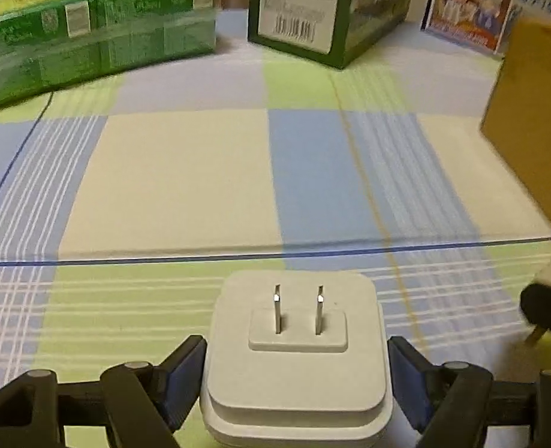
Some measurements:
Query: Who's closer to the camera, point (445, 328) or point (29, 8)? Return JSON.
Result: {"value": "point (445, 328)"}
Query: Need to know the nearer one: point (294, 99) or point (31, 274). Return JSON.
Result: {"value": "point (31, 274)"}
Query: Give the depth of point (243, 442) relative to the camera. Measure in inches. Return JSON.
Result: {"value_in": 4.7}
